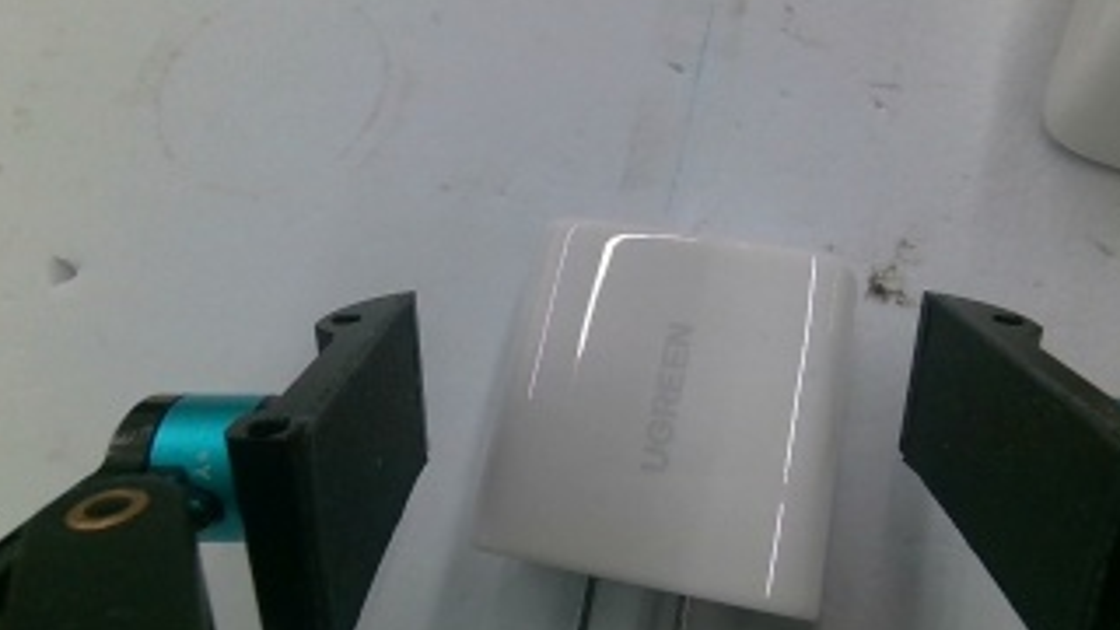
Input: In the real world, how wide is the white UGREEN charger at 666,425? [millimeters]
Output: around 45mm
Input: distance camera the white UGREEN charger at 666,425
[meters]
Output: around 0.100m
